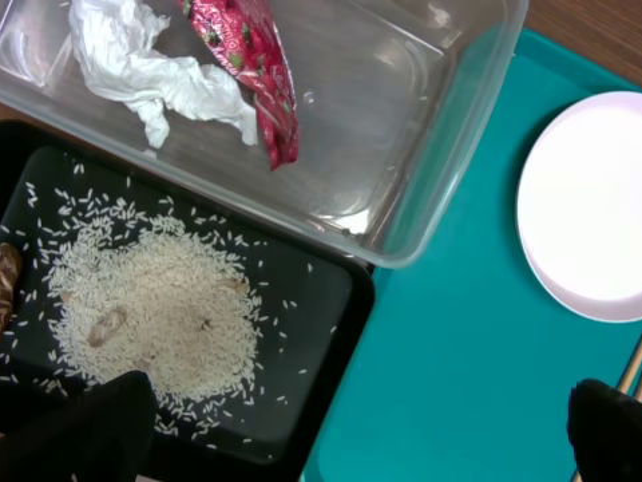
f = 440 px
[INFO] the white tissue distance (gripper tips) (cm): 26.1
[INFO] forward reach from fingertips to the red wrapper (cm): 24.5
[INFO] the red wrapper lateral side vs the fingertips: left
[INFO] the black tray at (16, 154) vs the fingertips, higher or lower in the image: higher
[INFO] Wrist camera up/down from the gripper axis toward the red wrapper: up
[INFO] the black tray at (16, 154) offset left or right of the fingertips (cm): 23.6 to the left
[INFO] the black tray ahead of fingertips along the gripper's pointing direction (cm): 21.6
